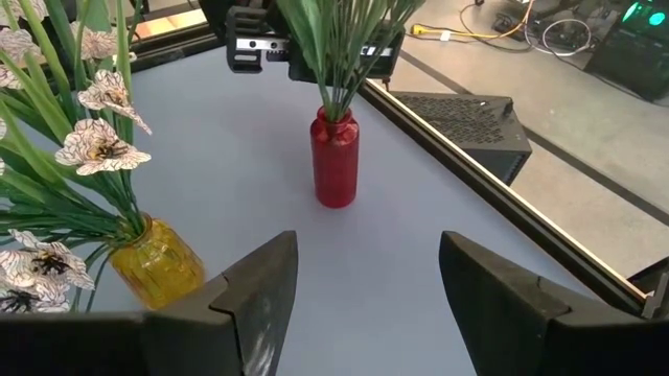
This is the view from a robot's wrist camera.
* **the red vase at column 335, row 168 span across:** 5 centimeters.
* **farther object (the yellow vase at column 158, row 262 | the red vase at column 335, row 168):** The red vase.
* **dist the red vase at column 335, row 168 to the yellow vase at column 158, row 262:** 19 centimeters.
